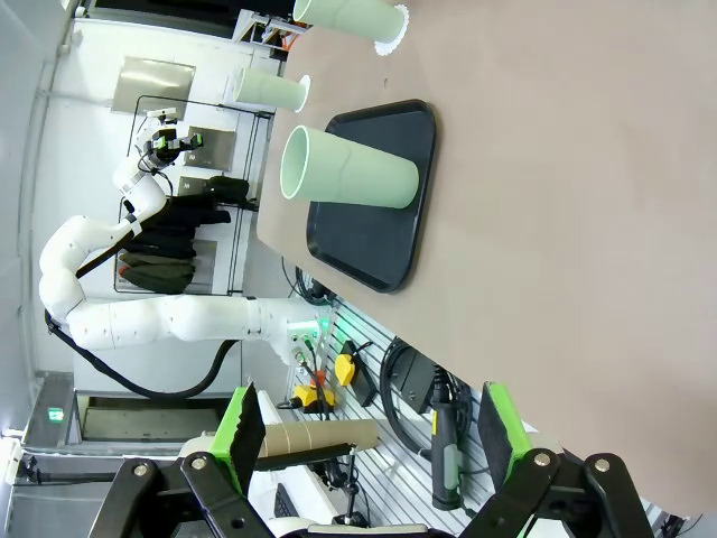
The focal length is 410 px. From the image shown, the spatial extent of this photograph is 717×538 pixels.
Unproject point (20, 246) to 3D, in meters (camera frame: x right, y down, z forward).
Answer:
(-3.313, -0.345, 2.973)

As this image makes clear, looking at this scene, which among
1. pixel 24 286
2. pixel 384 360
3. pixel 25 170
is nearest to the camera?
pixel 384 360

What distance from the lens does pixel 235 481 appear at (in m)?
0.099

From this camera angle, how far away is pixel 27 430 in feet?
9.179

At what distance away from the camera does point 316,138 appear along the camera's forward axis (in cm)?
42.4

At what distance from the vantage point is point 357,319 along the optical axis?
90.2 cm

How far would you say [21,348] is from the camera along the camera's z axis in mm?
3114

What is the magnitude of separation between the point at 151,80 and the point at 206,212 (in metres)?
1.530

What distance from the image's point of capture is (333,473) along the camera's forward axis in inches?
37.08

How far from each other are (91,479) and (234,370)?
4.711 meters

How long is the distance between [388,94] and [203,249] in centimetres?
397.6

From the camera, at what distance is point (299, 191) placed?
1.435 ft

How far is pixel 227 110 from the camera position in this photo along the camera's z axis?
12.767 feet

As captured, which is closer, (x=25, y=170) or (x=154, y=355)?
(x=25, y=170)

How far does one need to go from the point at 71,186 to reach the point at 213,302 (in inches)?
143.36

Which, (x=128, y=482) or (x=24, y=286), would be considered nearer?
(x=128, y=482)

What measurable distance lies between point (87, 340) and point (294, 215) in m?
0.567

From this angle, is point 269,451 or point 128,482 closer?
point 128,482

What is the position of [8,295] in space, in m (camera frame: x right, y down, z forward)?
(-3.254, 0.130, 2.749)

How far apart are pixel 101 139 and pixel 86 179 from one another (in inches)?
16.99

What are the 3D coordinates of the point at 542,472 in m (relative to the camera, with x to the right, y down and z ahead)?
(0.044, 0.046, 0.085)

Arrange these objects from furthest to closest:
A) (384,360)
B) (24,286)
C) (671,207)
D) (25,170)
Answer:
(24,286)
(25,170)
(384,360)
(671,207)

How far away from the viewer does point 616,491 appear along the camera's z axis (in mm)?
73
